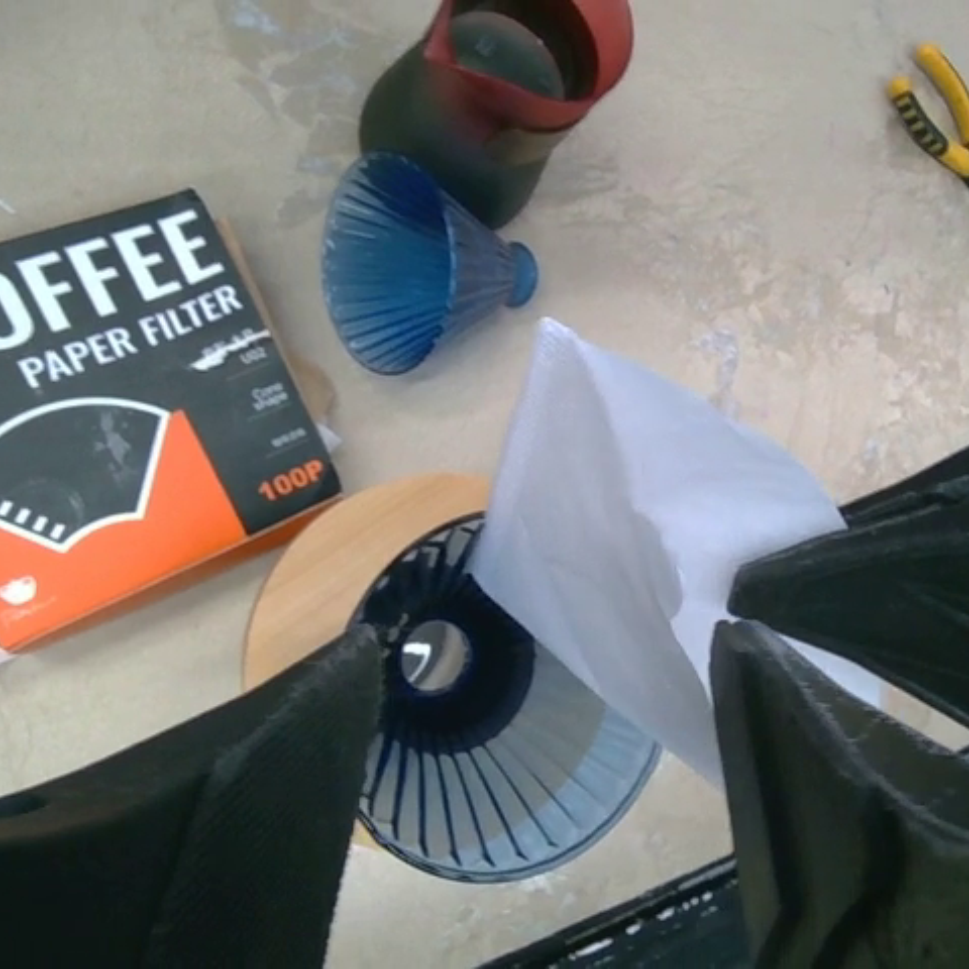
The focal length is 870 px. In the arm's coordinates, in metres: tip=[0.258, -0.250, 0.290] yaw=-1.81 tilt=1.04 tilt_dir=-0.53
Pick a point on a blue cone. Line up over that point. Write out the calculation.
Blue cone: at (424, 271)
Spot straight below the gripper: (316, 613)
Error right in the picture ≈ 0.040 m
Error up in the picture ≈ 0.165 m
Picture right, in the arm's axes = (cos(yaw), sin(yaw)) = (cos(-1.81), sin(-1.81)) = (-0.237, -0.972)
Picture up, in the arm's axes = (-sin(yaw), cos(yaw)) = (0.972, -0.237)
Move = error right * picture right + error up * picture up = 0.040 * (-0.237, -0.972) + 0.165 * (0.972, -0.237) = (0.151, -0.078) m
Target = tip + move = (0.258, -0.250) + (0.151, -0.078) = (0.409, -0.328) m
Length of the move = sqrt(0.151^2 + (-0.078)^2) = 0.170 m
Lined up before the move (within 0.02 m)? 0.170 >= 0.02, so no
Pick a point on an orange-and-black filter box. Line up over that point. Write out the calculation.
Orange-and-black filter box: at (61, 362)
Spot straight below the gripper: (316, 613)
Error right in the picture ≈ -0.103 m
Error up in the picture ≈ 0.091 m
Picture right, in the arm's axes = (cos(yaw), sin(yaw)) = (cos(-1.81), sin(-1.81)) = (-0.237, -0.972)
Picture up, in the arm's axes = (-sin(yaw), cos(yaw)) = (0.972, -0.237)
Move = error right * picture right + error up * picture up = -0.103 * (-0.237, -0.972) + 0.091 * (0.972, -0.237) = (0.113, 0.079) m
Target = tip + move = (0.258, -0.250) + (0.113, 0.079) = (0.371, -0.171) m
Length of the move = sqrt(0.113^2 + 0.079^2) = 0.138 m
Lined up before the move (within 0.02 m)? 0.138 >= 0.02, so no
